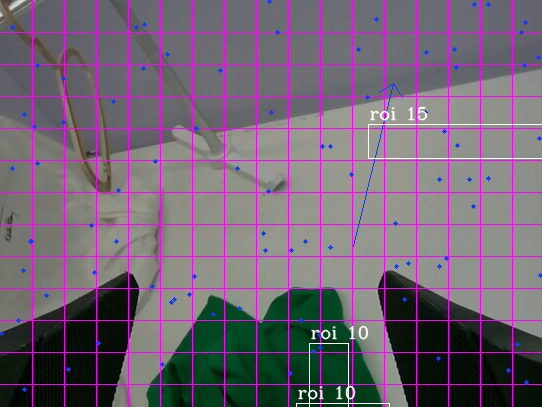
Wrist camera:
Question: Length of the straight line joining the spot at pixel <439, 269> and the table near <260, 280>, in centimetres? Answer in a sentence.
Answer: I get 25.5 centimetres.

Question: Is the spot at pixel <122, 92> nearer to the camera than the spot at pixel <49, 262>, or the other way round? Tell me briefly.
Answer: The spot at pixel <49, 262>.

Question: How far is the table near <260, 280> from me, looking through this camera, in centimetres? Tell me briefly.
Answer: Approximately 62.7 centimetres.

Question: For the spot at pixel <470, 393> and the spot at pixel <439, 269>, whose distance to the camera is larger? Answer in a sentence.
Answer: The farther one is the spot at pixel <439, 269>.

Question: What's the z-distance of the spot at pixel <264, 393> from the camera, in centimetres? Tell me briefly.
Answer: Close to 43.8 centimetres.

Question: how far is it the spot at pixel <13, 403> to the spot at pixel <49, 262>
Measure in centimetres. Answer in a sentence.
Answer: I get 67.6 centimetres.

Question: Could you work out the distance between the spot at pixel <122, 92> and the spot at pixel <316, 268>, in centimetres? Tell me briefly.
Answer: ~63.9 centimetres

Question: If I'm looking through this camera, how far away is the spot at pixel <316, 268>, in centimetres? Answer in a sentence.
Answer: It's about 60.6 centimetres away.

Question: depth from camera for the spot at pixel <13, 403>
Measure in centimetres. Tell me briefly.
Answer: Roughly 7.3 centimetres from the viewpoint.

